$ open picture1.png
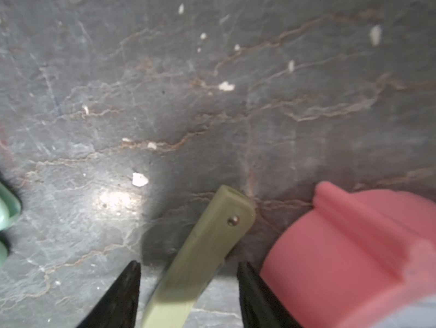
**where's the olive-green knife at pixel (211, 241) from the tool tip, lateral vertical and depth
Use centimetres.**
right 0.9cm, up 1.9cm and forward 0.0cm

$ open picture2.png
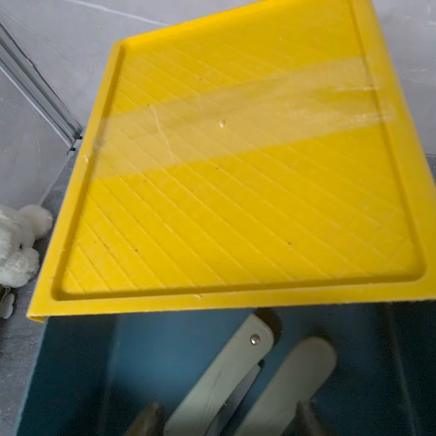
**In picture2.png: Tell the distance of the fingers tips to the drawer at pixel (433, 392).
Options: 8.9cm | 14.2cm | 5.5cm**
8.9cm

